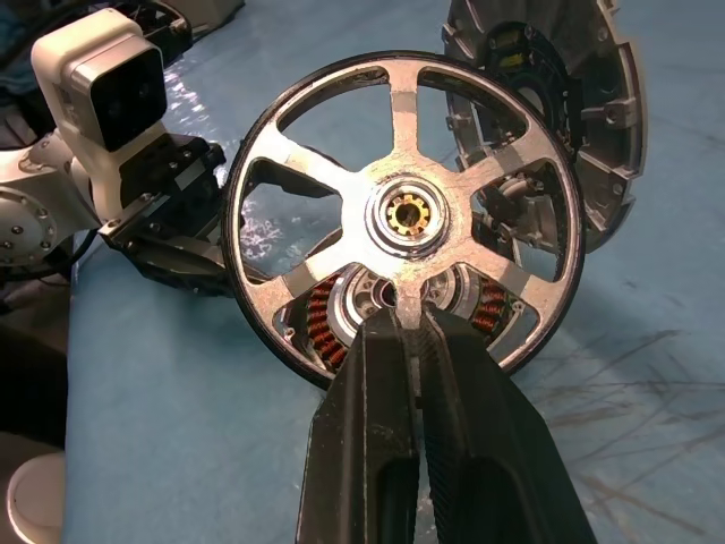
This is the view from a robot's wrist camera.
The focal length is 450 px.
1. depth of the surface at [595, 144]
I'd estimate 108 millimetres.
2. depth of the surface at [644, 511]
I'd estimate 127 millimetres.
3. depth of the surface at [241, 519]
I'd estimate 158 millimetres.
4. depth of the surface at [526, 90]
I'd estimate 125 millimetres.
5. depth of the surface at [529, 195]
I'd estimate 136 millimetres.
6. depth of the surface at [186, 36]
I'd estimate 216 millimetres.
